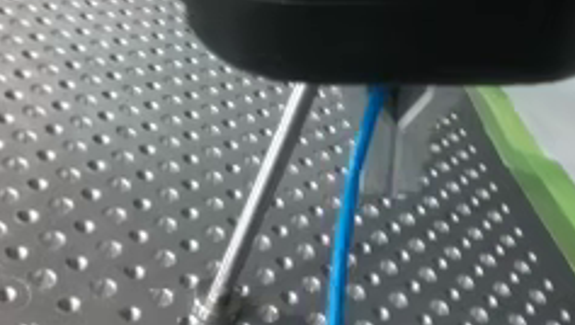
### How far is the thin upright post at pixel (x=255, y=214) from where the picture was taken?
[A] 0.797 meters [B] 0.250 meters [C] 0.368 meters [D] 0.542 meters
B

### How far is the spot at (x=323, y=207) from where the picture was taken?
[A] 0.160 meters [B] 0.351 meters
B

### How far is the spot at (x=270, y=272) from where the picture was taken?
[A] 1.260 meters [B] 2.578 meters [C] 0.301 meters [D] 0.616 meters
C

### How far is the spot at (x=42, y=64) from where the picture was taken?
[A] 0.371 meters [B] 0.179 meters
A

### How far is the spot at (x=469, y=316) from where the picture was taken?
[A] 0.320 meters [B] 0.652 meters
A

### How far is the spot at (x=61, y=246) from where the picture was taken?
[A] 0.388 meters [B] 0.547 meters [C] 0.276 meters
C

